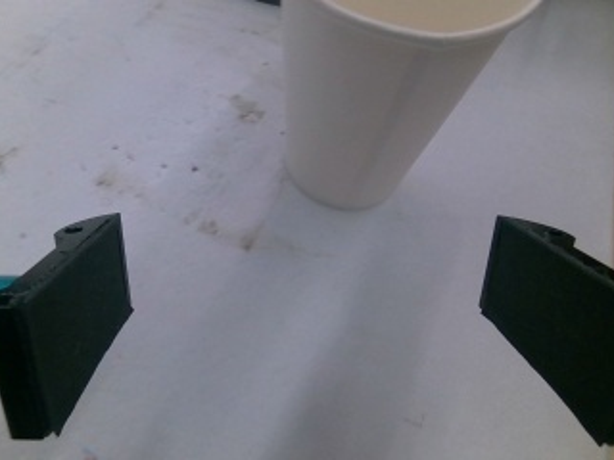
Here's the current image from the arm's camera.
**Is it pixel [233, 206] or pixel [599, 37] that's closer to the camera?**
pixel [233, 206]

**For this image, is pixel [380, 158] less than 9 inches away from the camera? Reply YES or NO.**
YES

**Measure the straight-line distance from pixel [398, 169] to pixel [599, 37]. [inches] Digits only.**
8.3

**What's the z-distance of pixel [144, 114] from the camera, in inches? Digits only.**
7.7

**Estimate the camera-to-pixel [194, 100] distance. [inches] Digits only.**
8.1

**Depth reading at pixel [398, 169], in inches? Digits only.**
6.4

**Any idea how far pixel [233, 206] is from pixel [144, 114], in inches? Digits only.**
2.7

